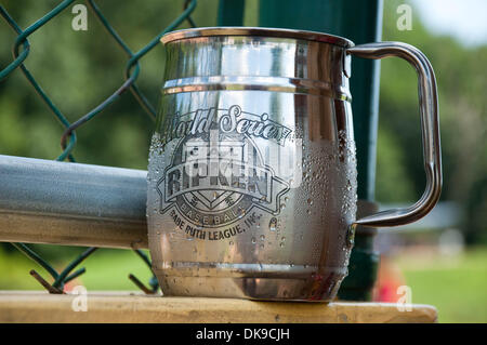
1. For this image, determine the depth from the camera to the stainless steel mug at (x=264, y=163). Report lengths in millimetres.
roughly 542 mm
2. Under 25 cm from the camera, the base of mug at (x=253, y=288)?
no
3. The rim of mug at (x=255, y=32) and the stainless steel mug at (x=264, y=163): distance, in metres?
roughly 0.059 m
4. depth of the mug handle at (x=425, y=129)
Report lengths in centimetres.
roughly 56.7 cm
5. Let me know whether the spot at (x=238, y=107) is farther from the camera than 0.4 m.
yes
